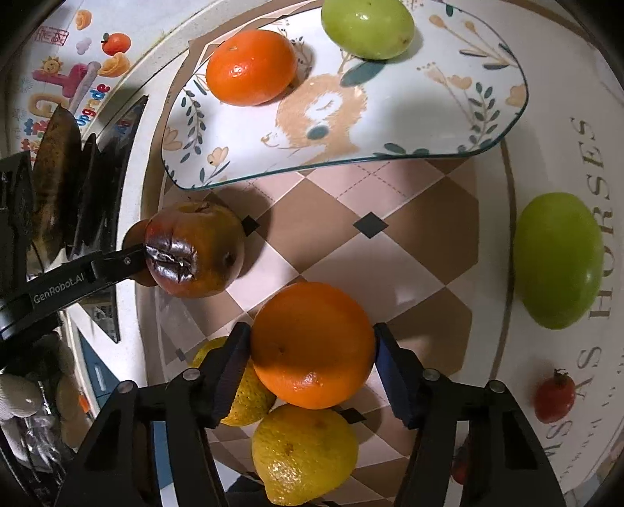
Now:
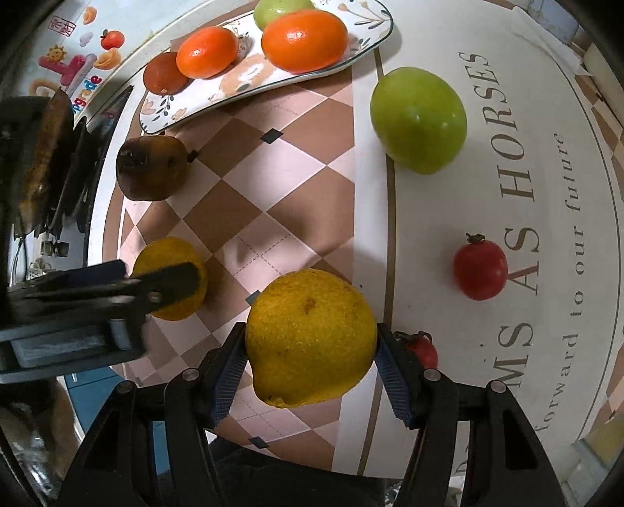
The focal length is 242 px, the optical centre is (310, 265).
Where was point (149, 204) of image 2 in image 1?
hidden
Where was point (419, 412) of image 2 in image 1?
on the gripper
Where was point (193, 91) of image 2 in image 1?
[235, 120]
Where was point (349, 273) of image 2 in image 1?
hidden
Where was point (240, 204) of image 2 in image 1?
hidden
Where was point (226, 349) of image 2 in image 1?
on the gripper
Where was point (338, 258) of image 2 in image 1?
hidden
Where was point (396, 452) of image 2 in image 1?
out of view
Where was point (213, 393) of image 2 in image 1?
on the gripper
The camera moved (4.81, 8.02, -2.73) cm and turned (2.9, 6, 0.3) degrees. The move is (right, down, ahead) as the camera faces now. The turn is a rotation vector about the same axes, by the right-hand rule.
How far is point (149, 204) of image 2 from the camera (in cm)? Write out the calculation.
Match in image 1: hidden, so can't triangulate
Estimated depth ≈ 20.2 cm
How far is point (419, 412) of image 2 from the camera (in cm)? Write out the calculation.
Match in image 1: it moves with the camera, so can't triangulate
Estimated depth ≈ 5.8 cm
